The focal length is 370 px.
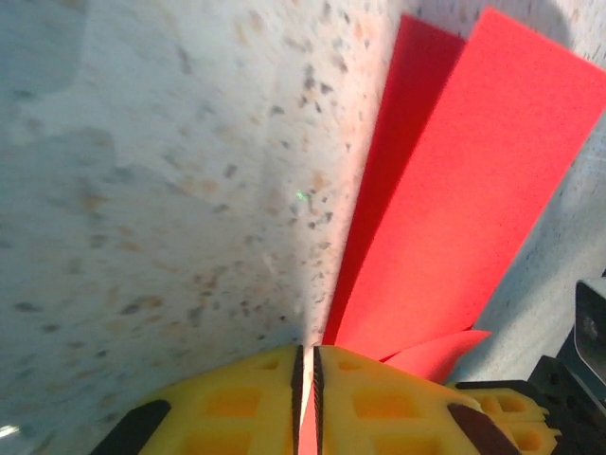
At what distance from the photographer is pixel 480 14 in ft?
0.28

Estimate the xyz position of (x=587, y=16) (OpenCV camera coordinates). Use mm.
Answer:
(96, -71, 123)

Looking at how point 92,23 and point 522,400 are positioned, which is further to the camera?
point 522,400

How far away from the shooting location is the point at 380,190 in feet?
0.28

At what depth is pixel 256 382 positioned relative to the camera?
0.07 metres

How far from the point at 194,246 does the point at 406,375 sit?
0.05 meters

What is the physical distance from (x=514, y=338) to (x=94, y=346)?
30.0 cm

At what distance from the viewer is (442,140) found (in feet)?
0.28

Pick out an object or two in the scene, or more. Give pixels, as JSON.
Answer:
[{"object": "paper", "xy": [464, 190]}]

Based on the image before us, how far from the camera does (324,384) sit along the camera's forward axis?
70 millimetres

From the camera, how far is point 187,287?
64 mm

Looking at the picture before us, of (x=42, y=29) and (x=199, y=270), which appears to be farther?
(x=199, y=270)

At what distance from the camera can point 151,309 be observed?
0.200 ft

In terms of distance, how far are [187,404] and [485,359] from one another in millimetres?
234

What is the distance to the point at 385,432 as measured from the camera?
56 millimetres

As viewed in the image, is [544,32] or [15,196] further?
[544,32]

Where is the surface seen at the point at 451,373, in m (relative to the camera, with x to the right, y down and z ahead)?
(0.080, 0.079, 0.197)

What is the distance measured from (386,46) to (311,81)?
19 mm
